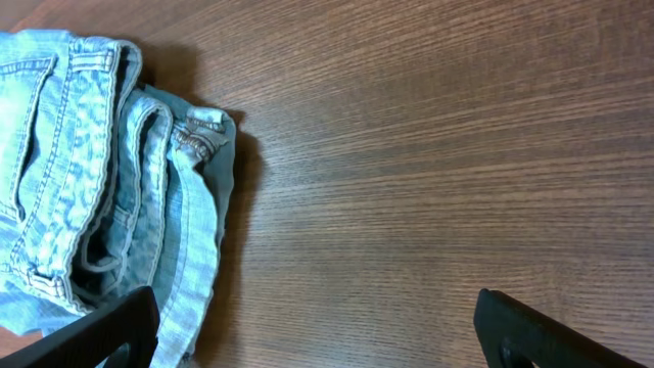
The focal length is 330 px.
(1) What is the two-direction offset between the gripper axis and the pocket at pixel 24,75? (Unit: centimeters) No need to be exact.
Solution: 24 centimeters to the left / 4 centimeters up
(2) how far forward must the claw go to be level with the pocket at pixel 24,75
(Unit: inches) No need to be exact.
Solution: about 8 inches
